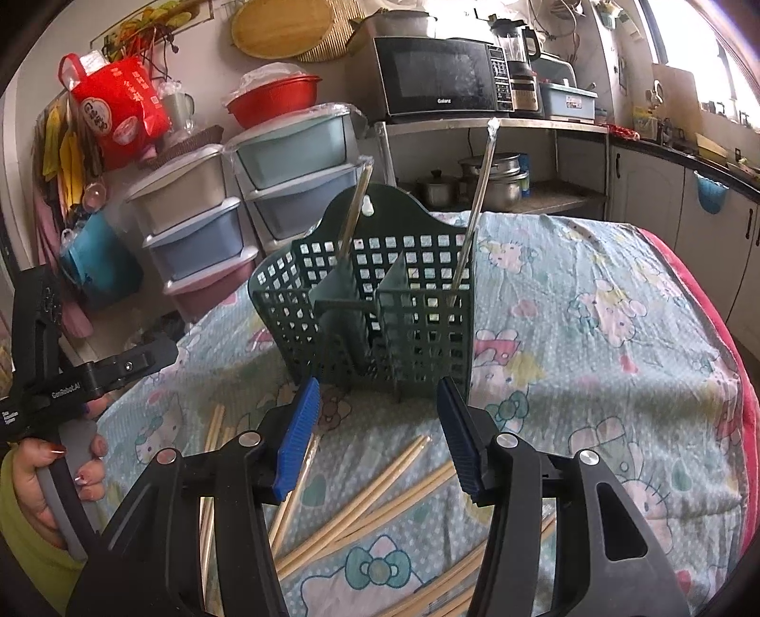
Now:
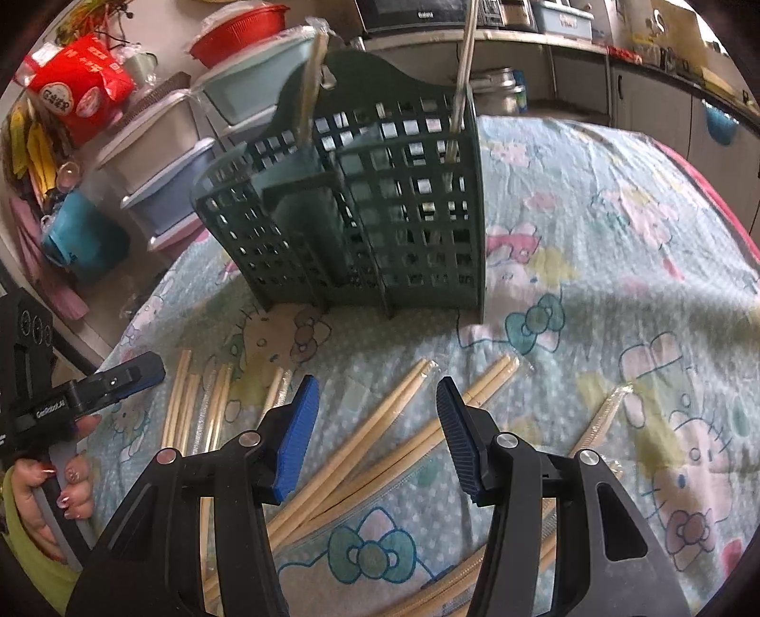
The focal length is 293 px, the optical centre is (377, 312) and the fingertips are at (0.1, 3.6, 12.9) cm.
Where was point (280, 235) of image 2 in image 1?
[319, 332]
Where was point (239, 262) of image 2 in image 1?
[280, 344]
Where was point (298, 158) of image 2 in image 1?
[337, 271]
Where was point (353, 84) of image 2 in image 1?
[387, 216]
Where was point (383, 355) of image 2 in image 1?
[392, 430]
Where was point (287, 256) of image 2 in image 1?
[322, 348]
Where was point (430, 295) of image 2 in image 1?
[429, 390]
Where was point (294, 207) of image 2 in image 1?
[336, 317]
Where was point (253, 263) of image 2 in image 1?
[292, 347]
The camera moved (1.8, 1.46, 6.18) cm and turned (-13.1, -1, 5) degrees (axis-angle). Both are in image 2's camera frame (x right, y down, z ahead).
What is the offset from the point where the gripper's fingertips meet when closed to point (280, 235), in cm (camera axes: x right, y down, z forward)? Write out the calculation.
Same point in image 1: (319, 332)
Lens distortion: too large to triangulate
Estimated depth ~ 16.2 cm
Right of the camera ~ -5.7 cm
Down from the camera ~ -4.6 cm
Offset = (right, down, depth) - fingertips = (-5.7, -4.6, 16.2) - (0.1, 3.6, 12.9) = (-5.8, -8.2, 3.3) cm
Would closing now pinch that exact spot? no
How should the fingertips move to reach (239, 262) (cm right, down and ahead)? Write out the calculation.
Same point in image 1: (280, 344)
Lens distortion: too large to triangulate
Estimated depth ~ 19.3 cm
Right of the camera ~ -10.0 cm
Down from the camera ~ -3.6 cm
Offset = (right, down, depth) - fingertips = (-10.0, -3.6, 19.3) - (0.1, 3.6, 12.9) = (-10.1, -7.2, 6.4) cm
Would closing now pinch that exact spot? no
